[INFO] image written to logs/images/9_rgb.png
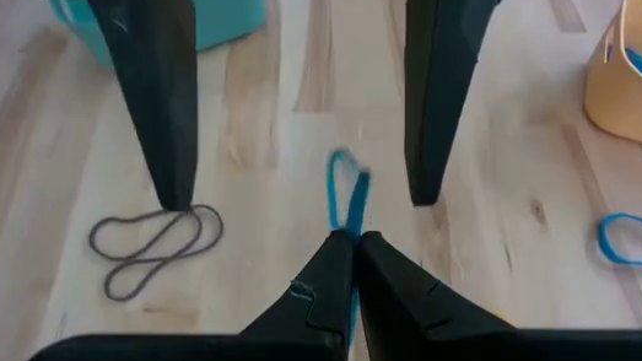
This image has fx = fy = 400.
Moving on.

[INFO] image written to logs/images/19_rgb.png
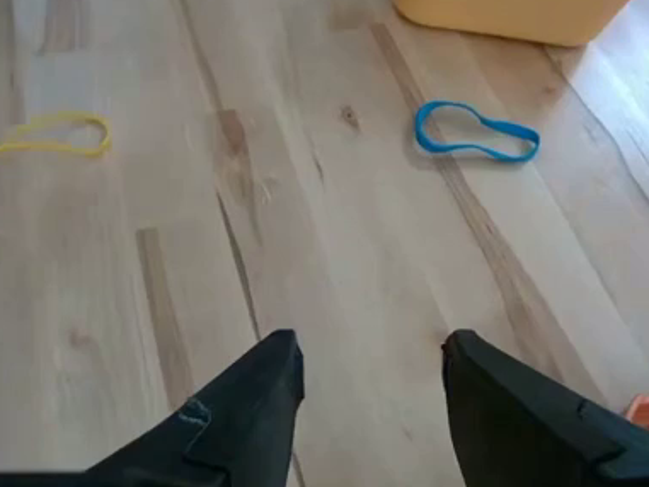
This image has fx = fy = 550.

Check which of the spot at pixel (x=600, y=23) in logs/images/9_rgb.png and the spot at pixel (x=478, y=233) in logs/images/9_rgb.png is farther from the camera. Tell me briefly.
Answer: The spot at pixel (x=600, y=23) in logs/images/9_rgb.png is more distant.
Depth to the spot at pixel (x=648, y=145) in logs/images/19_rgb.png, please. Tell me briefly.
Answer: It's 32.8 cm away.
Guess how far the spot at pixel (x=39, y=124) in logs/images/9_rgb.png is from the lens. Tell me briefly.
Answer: Roughly 29.2 cm.
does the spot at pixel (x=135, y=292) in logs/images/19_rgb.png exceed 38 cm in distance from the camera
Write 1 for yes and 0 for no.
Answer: 0
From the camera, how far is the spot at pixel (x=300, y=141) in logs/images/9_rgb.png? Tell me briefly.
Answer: About 28.6 cm from the camera.
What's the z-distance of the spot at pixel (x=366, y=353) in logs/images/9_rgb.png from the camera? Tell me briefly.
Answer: Depth: 21.9 cm.
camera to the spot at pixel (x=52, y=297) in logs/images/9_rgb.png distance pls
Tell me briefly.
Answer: The camera is 23.3 cm from the spot at pixel (x=52, y=297) in logs/images/9_rgb.png.
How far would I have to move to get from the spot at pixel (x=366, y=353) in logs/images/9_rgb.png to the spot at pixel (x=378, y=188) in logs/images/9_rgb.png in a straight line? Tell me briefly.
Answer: Around 10.3 cm.
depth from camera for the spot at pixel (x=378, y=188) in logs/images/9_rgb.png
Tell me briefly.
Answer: Estimated at 26.8 cm.
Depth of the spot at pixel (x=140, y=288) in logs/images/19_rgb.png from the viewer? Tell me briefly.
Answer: 25.8 cm from the camera.
